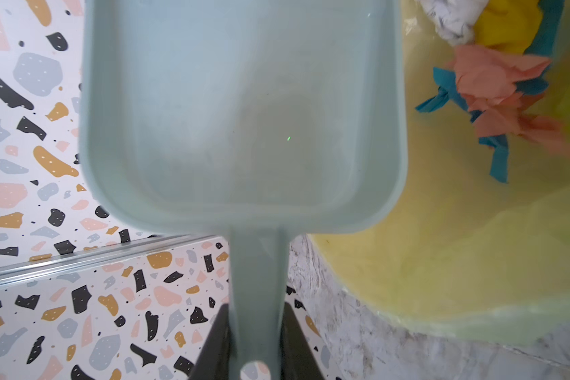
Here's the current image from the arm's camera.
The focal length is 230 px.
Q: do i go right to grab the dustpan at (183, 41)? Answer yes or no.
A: No
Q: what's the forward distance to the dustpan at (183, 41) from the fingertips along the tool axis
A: 2.2 in more.
